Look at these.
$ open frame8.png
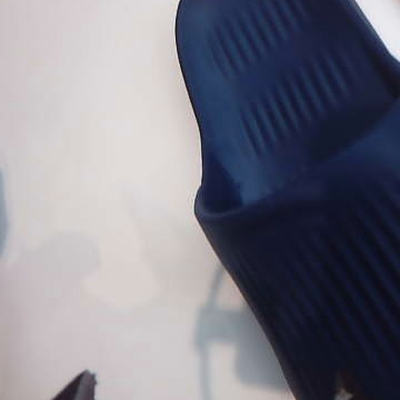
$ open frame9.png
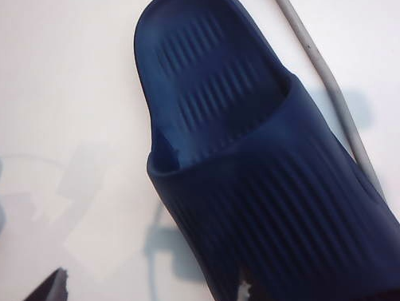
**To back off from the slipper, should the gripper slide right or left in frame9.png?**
left

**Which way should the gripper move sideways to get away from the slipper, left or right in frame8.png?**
left

